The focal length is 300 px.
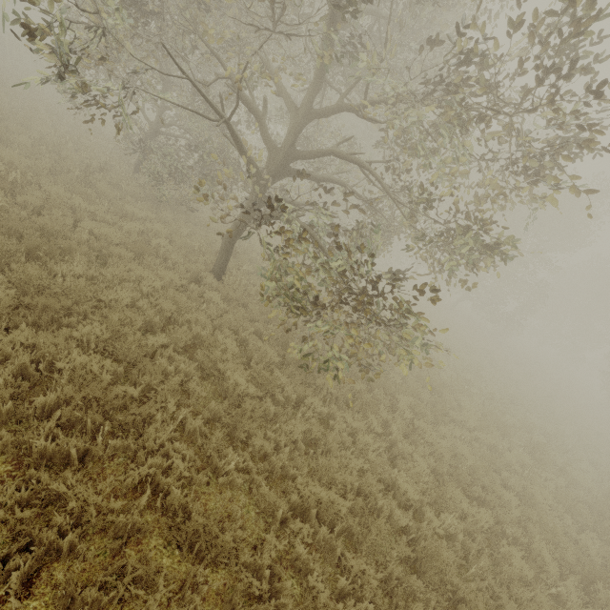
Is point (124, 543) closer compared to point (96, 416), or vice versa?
point (124, 543)

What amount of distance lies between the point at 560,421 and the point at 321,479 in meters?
16.3

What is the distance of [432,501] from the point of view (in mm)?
6121

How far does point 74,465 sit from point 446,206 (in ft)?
97.1

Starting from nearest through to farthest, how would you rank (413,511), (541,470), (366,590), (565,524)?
1. (366,590)
2. (413,511)
3. (565,524)
4. (541,470)

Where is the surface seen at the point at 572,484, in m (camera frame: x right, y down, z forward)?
(8.33, 5.60, 9.51)

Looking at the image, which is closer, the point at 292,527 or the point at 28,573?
the point at 28,573

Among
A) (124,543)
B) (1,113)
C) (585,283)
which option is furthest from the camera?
(585,283)

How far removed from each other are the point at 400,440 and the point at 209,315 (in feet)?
18.2

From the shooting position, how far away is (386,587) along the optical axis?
4.23m

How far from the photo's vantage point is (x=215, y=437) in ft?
15.1

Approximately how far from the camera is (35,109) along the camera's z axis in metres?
14.6

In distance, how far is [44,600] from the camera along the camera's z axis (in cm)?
273

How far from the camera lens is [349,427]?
6.67 meters

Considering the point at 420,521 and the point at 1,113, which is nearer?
the point at 420,521

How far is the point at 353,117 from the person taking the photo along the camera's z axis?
20266 mm

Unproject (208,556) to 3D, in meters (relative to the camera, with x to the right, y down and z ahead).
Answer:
(-1.04, 2.71, 3.29)

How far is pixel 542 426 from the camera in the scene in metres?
13.2

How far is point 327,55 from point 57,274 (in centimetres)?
668

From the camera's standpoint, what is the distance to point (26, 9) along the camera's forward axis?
458 centimetres

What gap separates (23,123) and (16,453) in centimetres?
1556

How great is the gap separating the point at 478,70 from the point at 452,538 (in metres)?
8.74

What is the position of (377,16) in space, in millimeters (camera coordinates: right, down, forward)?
(2064, -8161, 8633)
